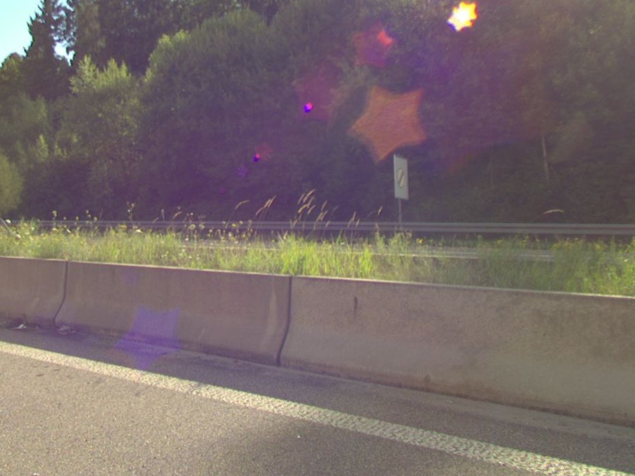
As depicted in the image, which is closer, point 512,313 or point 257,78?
point 512,313

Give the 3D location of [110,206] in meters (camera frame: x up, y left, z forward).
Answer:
(1.78, 12.06, 38.58)

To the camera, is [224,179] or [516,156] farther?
[224,179]

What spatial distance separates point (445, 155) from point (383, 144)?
5.28 m

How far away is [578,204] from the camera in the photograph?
26.1 m

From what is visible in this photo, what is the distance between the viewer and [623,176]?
2571 cm

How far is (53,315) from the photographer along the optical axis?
845 cm

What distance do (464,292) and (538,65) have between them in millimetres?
21390

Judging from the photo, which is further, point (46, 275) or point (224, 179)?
point (224, 179)

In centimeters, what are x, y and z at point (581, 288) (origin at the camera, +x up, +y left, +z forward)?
(-37, -200, 578)

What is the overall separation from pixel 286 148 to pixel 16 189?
2023 cm

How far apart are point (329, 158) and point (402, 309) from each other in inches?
997

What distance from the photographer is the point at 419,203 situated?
30440 millimetres

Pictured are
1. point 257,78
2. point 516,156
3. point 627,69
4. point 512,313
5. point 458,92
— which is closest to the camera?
point 512,313

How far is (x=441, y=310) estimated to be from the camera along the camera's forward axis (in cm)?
593

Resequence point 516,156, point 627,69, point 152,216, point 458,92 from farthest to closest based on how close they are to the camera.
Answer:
point 152,216 > point 516,156 > point 458,92 > point 627,69

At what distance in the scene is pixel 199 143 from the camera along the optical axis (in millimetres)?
33165

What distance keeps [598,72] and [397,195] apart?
7.52m

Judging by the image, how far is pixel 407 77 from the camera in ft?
90.3

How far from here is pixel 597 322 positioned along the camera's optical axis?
211 inches

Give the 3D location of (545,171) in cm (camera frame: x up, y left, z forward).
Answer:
(236, -793, 2620)

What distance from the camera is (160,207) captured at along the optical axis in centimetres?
3735

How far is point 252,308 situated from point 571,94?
2101cm
